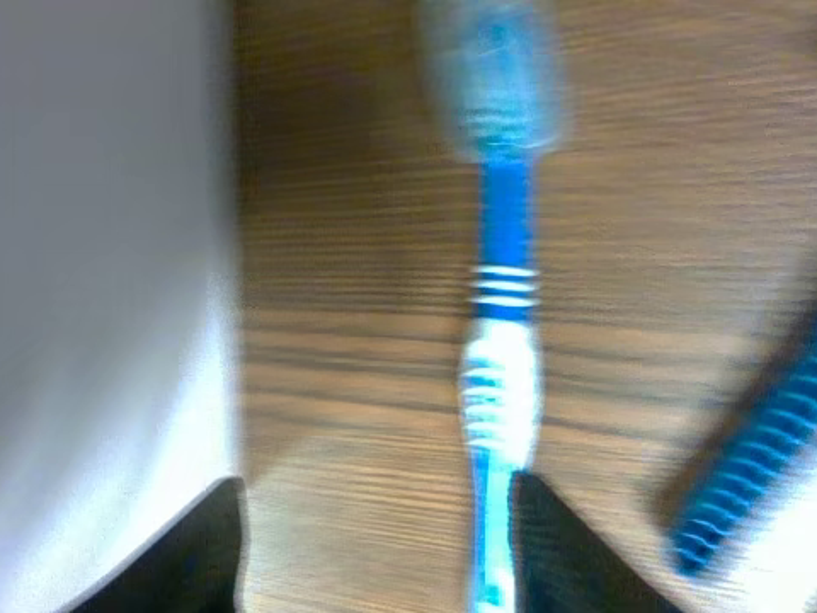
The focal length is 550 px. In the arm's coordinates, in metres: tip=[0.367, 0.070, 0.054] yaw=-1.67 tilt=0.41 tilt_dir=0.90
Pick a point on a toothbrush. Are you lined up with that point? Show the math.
Toothbrush: at (501, 343)
Going straight down, the gripper lands at: (445, 385)
Offset right in the picture ≈ 0.015 m
Offset up in the picture ≈ 0.016 m
Picture right, in the arm's axes = (cos(yaw), sin(yaw)) = (cos(-1.67), sin(-1.67)) = (-0.099, -0.995)
Picture up, in the arm's axes = (-sin(yaw), cos(yaw)) = (0.995, -0.099)
Move = offset right × picture right + offset up × picture up = 0.015 × (-0.099, -0.995) + 0.016 × (0.995, -0.099) = (0.014, -0.017) m
Goal = tip + move = (0.367, 0.070) + (0.014, -0.017) = (0.381, 0.053) m
Distance to move = √(0.014² + (-0.017)²) = 0.022 m
Lined up (within 0.02 m)? 0.022 ≥ 0.02, so no
